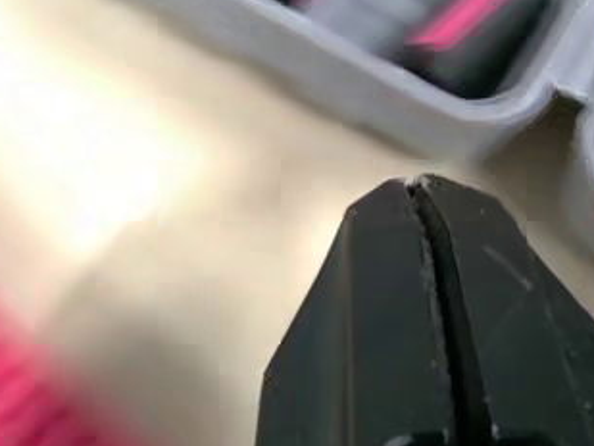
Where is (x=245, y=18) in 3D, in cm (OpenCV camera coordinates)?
(-1.0, -3.8, 13.7)

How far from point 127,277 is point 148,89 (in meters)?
0.038

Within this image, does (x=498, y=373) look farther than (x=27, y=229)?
No

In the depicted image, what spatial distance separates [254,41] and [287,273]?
44 millimetres

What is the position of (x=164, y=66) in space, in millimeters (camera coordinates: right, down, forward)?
(-26, -31, 148)

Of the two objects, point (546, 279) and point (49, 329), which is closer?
point (546, 279)

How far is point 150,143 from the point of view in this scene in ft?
0.462

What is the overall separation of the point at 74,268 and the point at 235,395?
0.035 meters

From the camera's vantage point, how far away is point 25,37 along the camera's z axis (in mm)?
149

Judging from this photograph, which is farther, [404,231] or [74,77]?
[74,77]

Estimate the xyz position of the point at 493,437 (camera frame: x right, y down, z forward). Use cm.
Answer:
(1.5, 1.6, 5.7)

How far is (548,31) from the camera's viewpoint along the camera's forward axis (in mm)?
138

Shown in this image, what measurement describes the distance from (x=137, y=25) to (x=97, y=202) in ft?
0.131

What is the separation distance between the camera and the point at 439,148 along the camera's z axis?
138 mm

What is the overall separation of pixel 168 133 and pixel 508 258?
0.085 metres

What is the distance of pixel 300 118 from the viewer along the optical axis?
0.145 meters

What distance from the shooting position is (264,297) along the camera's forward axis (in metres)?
0.130

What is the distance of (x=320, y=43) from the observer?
0.130 meters

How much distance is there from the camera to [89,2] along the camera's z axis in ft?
0.504

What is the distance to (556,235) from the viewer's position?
138 mm

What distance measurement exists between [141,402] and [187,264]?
0.078 ft
